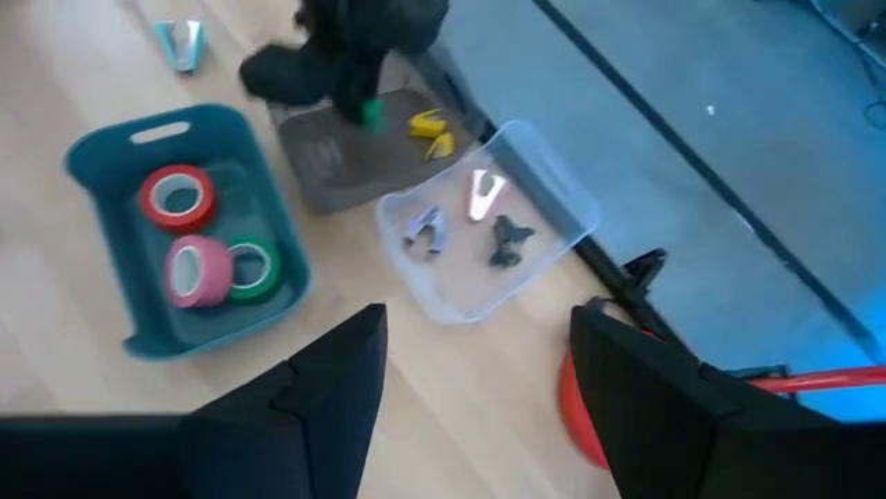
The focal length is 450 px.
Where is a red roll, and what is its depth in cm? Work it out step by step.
Pixel: (176, 178)
Endpoints: (177, 165), (177, 232)
Apparent size = 232 - 165 = 67 px
True size: about 6.4 cm
Distance from the camera = focal length * true size / apparent size = 450 * 6.4 / 67 = 43.0 cm
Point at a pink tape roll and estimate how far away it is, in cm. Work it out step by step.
Pixel: (198, 258)
Endpoints: (199, 236), (199, 305)
Apparent size = 305 - 236 = 69 px
True size: about 5.9 cm
Distance from the camera = focal length * true size / apparent size = 450 * 5.9 / 69 = 38.5 cm
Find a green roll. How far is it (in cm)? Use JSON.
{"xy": [247, 244], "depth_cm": 41.7}
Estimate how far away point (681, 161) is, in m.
1.78
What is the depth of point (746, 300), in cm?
163.0
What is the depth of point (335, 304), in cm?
44.4
